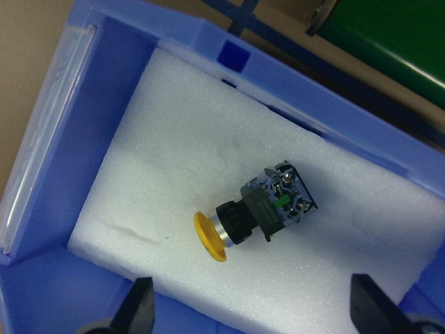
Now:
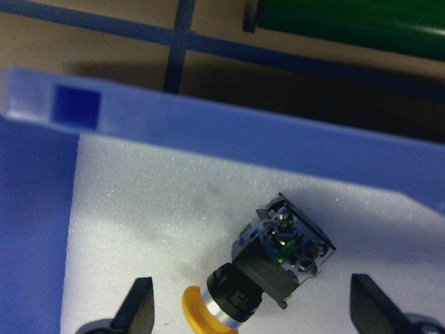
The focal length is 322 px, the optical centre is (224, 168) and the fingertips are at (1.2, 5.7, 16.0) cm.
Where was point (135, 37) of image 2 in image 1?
[208, 3]
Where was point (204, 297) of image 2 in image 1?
[213, 219]
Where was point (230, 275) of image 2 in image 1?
[237, 208]
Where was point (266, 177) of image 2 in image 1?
[278, 146]
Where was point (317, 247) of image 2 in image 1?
[305, 204]
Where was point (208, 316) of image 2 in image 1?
[213, 232]
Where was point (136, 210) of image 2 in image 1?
[172, 142]
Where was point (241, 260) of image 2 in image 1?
[249, 198]
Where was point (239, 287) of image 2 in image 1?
[242, 217]
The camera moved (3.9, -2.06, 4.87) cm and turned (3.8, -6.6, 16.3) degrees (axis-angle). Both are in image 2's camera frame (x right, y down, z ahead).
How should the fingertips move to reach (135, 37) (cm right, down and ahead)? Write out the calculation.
In image 1: (208, 3)
Lens distortion: small
Corrected for the turn = (208, 3) rotated by (-3.8, 6.6, -16.3) degrees = (203, 35)
Disparity in x = 203 - 135 = 68 px
Pixels from centre = 203 - 224 = -21 px
Depth = (focal length · move right - pixels from centre · move ahead) / disparity = (322 · 3.9 - (-21) · 4.87) / 68 = (1255.8 - (-102.27)) / 68 = 1358.07 / 68 = 20.0 cm
Right of the camera = (x - centre x) · depth / focal length = (135 - 224) · 20.0 / 322 = -5.5 cm
Down from the camera = (y - centre y) · depth / focal length = (37 - 168) · 20.0 / 322 = -8.1 cm
From the fingertips = (right, down, depth) - fingertips = (-5.5, -8.1, 20.0) - (1.2, 5.7, 16.0) = (-6.7, -13.8, 4.0) cm
Between the fingers? no
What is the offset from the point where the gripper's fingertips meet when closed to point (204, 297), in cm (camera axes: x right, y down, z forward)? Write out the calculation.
In image 1: (213, 219)
Lens distortion: small
Corrected for the turn = (213, 219) rotated by (-3.8, 6.6, -16.3) degrees = (268, 237)
Disparity in x = 268 - 204 = 64 px
Pixels from centre = 268 - 224 = 44 px
Depth = (focal length · move right - pixels from centre · move ahead) / disparity = (322 · 3.9 - 44 · 4.87) / 64 = (1255.8 - 214.28) / 64 = 1041.52 / 64 = 16.3 cm
Right of the camera = (x - centre x) · depth / focal length = (204 - 224) · 16.3 / 322 = -1.0 cm
Down from the camera = (y - centre y) · depth / focal length = (297 - 168) · 16.3 / 322 = 6.5 cm
From the fingertips = (right, down, depth) - fingertips = (-1.0, 6.5, 16.3) - (1.2, 5.7, 16.0) = (-2.2, 0.8, 0.3) cm
Between the fingers? maybe
